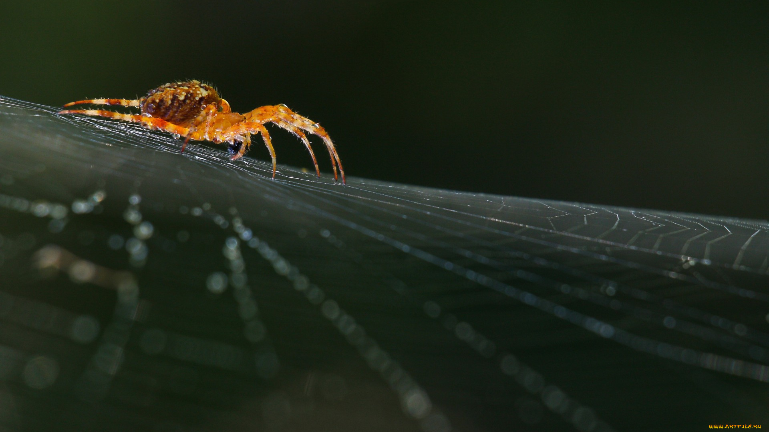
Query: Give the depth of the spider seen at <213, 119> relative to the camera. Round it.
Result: Approx. 5 cm.
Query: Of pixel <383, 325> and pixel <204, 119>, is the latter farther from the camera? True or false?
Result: True.
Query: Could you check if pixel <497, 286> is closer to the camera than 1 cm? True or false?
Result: False.
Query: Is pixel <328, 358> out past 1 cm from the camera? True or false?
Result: True.
